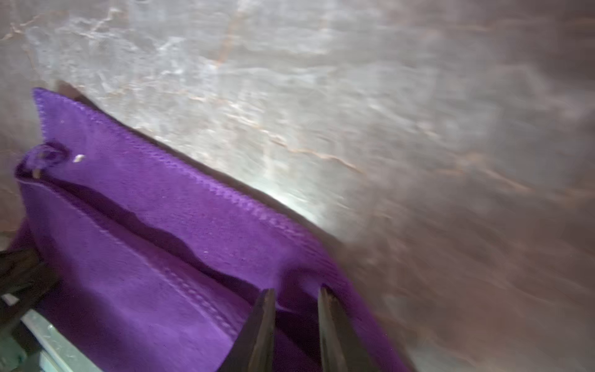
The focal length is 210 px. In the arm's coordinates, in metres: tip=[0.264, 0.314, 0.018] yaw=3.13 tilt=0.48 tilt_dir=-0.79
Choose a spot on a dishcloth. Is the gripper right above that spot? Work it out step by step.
Dishcloth: at (145, 257)
Going straight down, the gripper lands at: (298, 295)
Gap right in the image ~ -0.091 m
Gap up in the image ~ 0.006 m
Image right, in the arm's axes = (cos(yaw), sin(yaw)) = (cos(3.13), sin(3.13)) = (-1.000, 0.012)
Image up, in the arm's axes = (-sin(yaw), cos(yaw)) = (-0.012, -1.000)
Move = gap right * image right + gap up * image up = -0.091 * (-1.000, 0.012) + 0.006 * (-0.012, -1.000) = (0.091, -0.007) m
Target = tip + move = (0.264, 0.314) + (0.091, -0.007) = (0.355, 0.307) m
Distance to move = sqrt(0.091**2 + (-0.007)**2) = 0.091 m
Lined up (within 0.02 m)? 0.091 >= 0.02, so no
